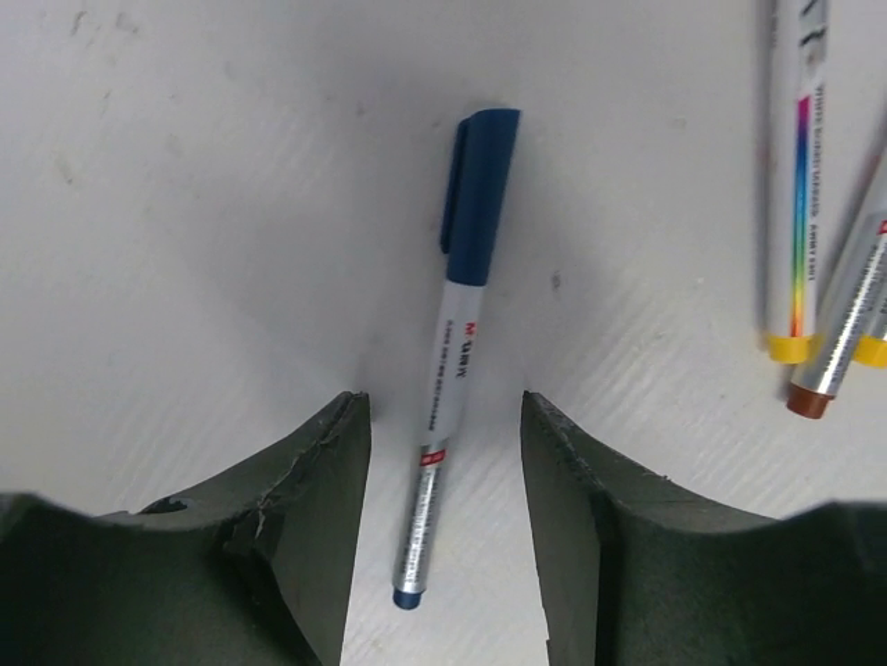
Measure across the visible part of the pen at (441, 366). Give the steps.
True span ≈ 14.5 cm
Edge pixels: (396, 603), (491, 109)
Apparent span = sqrt((491 - 396)^2 + (603 - 109)^2) = 503 px
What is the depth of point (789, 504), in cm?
15.9
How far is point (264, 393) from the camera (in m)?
0.154
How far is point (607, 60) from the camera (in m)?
0.129
